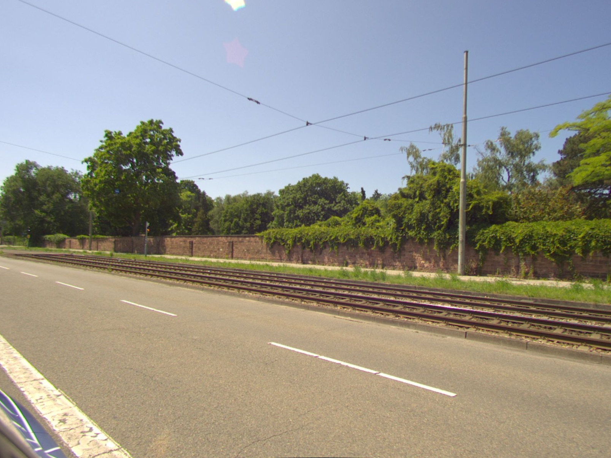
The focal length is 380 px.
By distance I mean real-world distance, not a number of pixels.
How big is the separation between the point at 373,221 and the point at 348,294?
426 inches

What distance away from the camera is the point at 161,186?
46.7 m

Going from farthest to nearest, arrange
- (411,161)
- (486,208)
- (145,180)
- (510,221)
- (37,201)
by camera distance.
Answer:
1. (37,201)
2. (145,180)
3. (411,161)
4. (510,221)
5. (486,208)

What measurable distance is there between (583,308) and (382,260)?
12929mm

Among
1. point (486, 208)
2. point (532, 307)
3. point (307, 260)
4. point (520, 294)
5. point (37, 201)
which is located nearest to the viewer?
point (532, 307)

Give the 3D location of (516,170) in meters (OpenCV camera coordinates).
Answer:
(21.86, -5.93, 38.43)

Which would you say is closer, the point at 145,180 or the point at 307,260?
the point at 307,260

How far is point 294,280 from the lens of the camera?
63.5 feet

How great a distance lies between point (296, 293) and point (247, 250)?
62.2 feet

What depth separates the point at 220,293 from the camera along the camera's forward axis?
46.7 ft

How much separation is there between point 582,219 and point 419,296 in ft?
41.5

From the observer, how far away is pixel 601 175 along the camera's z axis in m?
27.6

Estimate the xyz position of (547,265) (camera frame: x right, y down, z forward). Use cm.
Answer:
(1134, 168, 1730)

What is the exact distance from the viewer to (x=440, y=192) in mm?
20945

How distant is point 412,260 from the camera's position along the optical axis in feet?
71.7

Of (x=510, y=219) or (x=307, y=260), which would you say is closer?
(x=510, y=219)

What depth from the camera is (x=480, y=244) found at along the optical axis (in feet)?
62.5

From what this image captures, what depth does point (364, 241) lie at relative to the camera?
23.7 metres

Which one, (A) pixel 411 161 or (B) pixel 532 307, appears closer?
(B) pixel 532 307

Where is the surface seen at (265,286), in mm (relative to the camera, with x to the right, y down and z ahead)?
(-1755, 2515, 17316)

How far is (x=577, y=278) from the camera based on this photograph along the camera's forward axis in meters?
16.4

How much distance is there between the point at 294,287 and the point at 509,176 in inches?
1273

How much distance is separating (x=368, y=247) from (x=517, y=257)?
851 cm
